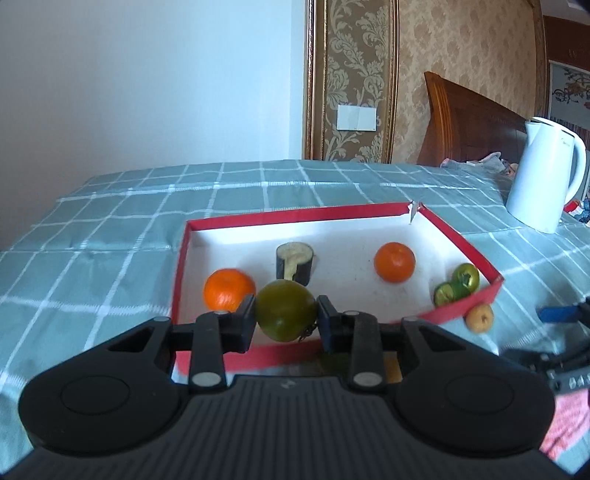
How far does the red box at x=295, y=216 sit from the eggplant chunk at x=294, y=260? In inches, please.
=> 4.1 inches.
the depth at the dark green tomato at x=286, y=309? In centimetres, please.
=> 13.0 centimetres.
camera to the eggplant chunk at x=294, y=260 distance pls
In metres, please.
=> 0.244 metres.
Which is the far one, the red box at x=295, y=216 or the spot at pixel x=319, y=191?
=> The spot at pixel x=319, y=191.
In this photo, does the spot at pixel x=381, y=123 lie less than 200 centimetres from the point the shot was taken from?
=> Yes.
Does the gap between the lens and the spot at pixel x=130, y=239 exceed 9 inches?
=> Yes.
